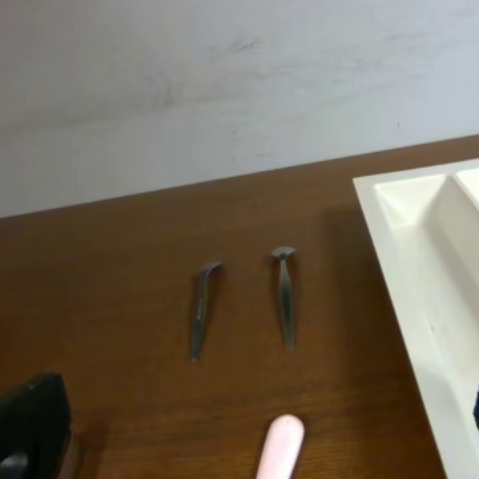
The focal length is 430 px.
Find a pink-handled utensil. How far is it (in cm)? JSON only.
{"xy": [284, 438], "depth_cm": 25.7}
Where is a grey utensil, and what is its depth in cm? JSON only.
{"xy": [198, 321], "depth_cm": 36.9}
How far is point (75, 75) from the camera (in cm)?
55.6
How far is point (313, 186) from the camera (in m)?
0.545
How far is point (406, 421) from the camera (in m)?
0.259
